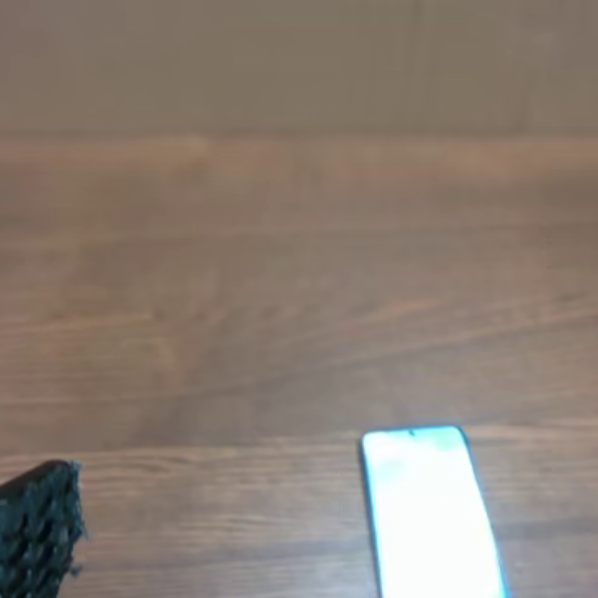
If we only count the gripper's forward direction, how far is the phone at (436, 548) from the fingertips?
About 167 millimeters.
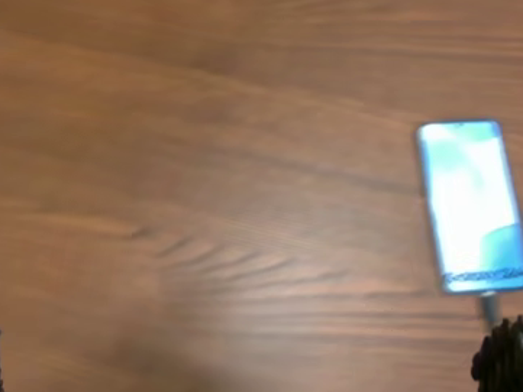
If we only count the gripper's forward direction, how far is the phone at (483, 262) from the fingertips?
About 270 millimeters.
